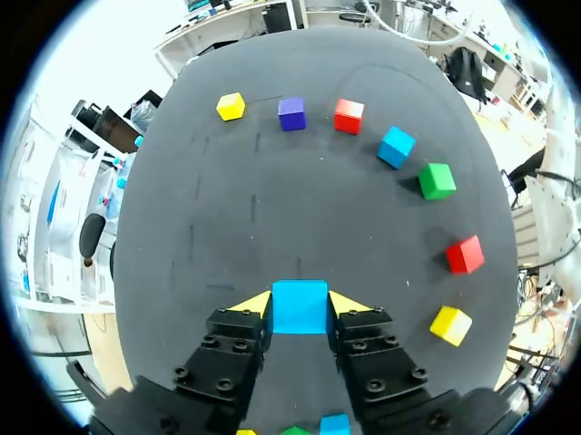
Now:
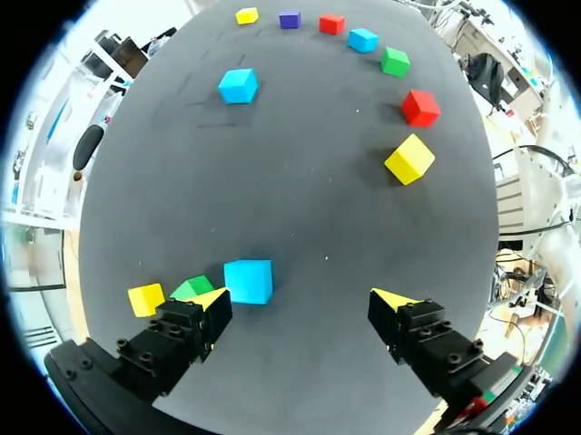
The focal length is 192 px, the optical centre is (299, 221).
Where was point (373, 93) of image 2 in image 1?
[420, 247]
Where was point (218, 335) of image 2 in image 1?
on the gripper
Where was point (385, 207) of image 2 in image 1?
[427, 360]
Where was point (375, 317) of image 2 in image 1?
on the gripper
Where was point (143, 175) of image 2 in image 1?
hidden
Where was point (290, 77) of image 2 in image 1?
[329, 247]
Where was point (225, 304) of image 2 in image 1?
on the gripper
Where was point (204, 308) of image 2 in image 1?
on the gripper
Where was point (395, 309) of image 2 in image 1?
on the gripper
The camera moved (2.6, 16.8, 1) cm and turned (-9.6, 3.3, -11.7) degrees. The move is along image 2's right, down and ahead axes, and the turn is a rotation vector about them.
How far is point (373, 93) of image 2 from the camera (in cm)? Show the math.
In image 1: (420, 247)
Lens distortion: too large to triangulate
Depth ≈ 17.1 cm
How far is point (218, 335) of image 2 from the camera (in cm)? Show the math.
In image 1: it moves with the camera, so can't triangulate
Depth ≈ 8.2 cm
